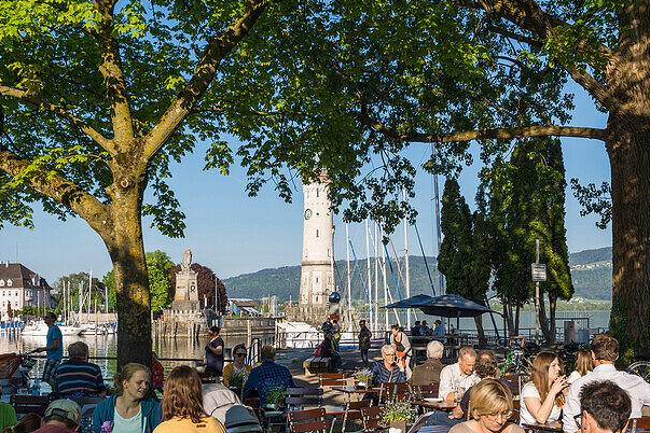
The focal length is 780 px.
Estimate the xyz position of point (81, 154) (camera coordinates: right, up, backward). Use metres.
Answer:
(-3.54, 0.89, -11.48)

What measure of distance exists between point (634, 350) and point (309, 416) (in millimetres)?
8197

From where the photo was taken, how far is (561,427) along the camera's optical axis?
7.28m

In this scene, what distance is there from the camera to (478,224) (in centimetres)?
3149

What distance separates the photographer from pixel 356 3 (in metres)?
12.1

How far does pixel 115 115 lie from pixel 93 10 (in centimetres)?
185

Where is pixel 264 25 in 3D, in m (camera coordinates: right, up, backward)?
(-0.92, 2.90, -12.17)

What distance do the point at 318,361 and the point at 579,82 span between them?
9.78m

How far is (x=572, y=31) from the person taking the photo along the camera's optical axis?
12515mm

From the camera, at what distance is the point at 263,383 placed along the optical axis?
387 inches

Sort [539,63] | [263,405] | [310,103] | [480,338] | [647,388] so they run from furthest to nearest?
[480,338] > [539,63] > [310,103] > [263,405] > [647,388]

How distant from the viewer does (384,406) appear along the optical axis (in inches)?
317

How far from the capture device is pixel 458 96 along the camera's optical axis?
16.2 meters

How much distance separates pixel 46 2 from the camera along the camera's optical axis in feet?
32.8

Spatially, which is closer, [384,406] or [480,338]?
[384,406]

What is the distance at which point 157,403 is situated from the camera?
20.8 feet

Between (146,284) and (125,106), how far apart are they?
262 centimetres

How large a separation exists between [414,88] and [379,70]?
2.89 ft

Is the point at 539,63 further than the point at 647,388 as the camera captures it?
Yes

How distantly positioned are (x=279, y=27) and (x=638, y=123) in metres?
6.26

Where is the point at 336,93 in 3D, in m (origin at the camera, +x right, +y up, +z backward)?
(0.23, 2.32, -15.00)

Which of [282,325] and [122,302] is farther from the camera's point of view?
[282,325]

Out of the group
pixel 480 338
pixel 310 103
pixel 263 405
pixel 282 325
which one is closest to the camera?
pixel 263 405
